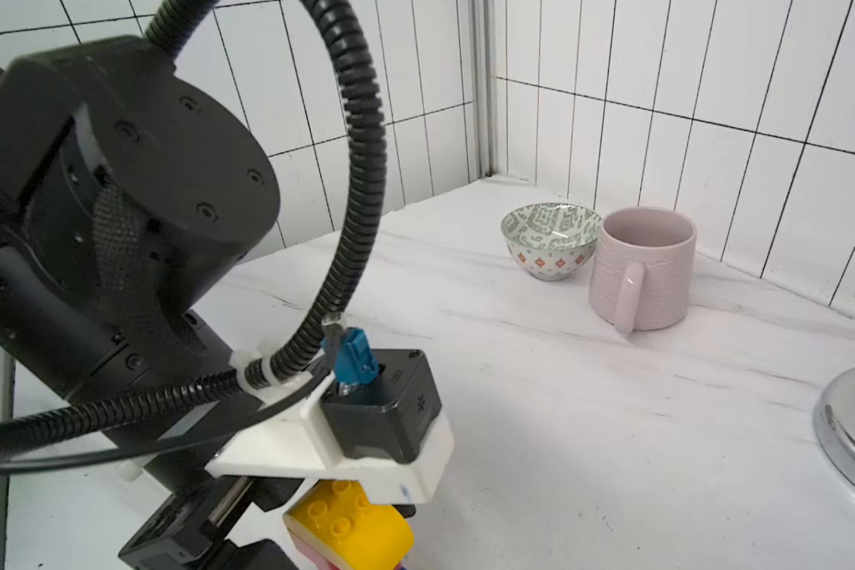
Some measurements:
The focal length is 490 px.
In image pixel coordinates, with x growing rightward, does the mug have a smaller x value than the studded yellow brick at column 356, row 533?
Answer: no
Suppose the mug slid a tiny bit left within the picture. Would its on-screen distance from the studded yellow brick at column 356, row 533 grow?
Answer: no
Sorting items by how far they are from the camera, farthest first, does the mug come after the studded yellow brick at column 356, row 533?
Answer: no
